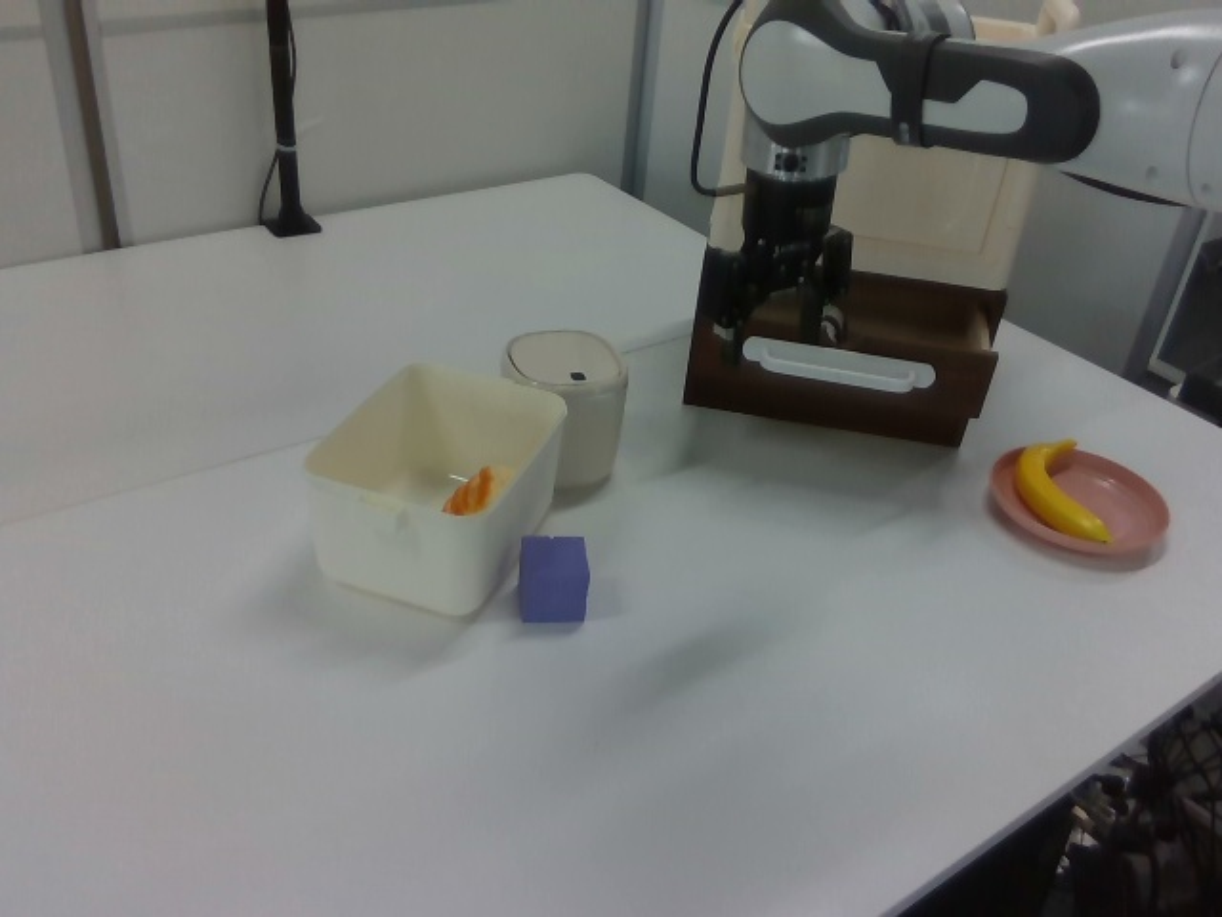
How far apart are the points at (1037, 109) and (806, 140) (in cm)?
16.9
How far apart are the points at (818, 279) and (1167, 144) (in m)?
0.385
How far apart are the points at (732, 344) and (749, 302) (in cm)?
4.2
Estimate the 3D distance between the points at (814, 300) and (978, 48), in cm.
36.7
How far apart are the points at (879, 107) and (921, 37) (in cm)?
4.7
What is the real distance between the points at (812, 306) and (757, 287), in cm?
8.6
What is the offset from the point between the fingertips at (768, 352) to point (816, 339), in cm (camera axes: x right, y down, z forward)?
4.4, -1.3, 1.0
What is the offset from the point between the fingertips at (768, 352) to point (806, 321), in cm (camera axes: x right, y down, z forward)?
3.6, -2.8, 1.1
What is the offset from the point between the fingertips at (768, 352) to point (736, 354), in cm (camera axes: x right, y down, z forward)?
-3.3, 0.5, -3.6
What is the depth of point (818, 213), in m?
0.937
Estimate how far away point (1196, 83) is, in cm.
62.2
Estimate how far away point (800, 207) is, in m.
0.930
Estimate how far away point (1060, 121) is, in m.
0.655
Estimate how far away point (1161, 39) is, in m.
0.637
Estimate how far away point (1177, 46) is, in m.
0.631
